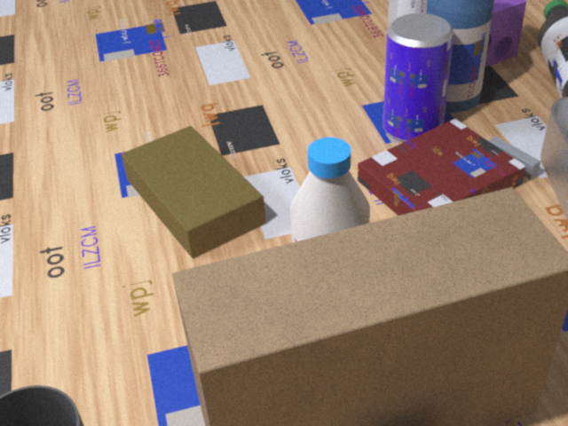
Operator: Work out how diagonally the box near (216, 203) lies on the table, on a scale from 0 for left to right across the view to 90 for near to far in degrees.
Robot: 56°
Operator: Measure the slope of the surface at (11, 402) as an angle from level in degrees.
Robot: 90°
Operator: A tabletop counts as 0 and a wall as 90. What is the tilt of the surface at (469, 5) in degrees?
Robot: 58°
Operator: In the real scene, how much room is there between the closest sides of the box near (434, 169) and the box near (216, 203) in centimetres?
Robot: 10.9 centimeters
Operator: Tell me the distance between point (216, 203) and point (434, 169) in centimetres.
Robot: 21.6 centimeters
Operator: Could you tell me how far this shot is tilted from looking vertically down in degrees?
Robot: 48°
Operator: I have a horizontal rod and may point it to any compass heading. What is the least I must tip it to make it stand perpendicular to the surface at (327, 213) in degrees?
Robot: 25°
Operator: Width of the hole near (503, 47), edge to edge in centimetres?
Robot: 2.7 centimeters
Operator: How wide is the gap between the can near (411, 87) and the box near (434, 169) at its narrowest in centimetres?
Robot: 0.7 centimeters
